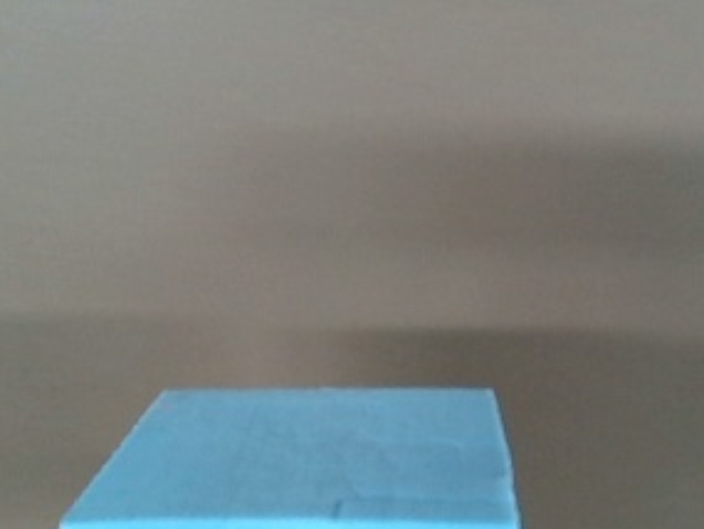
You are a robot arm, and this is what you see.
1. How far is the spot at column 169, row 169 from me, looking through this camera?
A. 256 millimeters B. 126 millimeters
A
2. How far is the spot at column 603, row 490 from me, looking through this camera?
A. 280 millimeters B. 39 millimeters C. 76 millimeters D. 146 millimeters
A
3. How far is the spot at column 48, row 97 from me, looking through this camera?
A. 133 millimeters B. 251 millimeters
B
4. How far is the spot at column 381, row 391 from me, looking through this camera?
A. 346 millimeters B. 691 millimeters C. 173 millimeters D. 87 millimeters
C
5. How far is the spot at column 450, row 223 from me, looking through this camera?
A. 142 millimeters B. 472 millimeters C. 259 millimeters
C
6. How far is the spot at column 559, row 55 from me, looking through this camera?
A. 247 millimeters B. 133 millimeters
A
